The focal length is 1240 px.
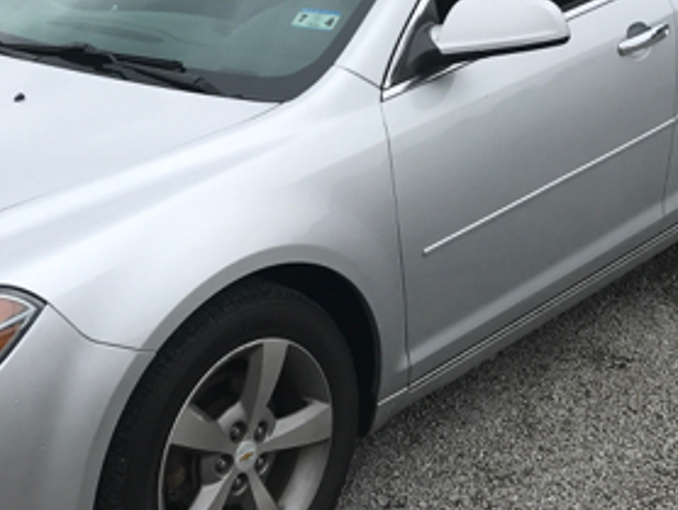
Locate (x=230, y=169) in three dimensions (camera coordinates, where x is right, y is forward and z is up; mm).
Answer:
(-224, 2534, 176)

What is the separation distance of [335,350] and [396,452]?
717 mm

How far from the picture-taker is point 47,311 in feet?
7.27

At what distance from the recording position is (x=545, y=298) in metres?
3.41

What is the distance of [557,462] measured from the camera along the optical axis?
332 centimetres

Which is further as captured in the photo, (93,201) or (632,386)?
(632,386)

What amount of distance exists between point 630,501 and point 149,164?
149 centimetres

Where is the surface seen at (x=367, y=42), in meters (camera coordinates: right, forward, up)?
(0.07, 2.85, 0.49)

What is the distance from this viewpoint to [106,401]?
227 cm

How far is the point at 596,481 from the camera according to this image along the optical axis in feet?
10.6

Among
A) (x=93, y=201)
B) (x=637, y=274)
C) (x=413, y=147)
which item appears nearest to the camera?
(x=93, y=201)

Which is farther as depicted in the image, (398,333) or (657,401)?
(657,401)

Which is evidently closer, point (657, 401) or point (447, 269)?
point (447, 269)

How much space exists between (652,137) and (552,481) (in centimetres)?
104

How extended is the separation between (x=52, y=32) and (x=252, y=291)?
1110 millimetres

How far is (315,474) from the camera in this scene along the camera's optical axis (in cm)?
284

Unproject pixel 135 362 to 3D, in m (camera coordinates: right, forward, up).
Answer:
(-0.38, 2.30, -0.20)

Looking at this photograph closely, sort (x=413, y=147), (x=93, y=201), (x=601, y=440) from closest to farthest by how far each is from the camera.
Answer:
(x=93, y=201), (x=413, y=147), (x=601, y=440)

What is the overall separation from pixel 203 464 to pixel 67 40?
1.22m

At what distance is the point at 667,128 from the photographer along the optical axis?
364 centimetres

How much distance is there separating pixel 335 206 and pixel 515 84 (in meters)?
0.70

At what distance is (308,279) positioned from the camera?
2715 millimetres

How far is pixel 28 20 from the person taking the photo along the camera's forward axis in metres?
3.34
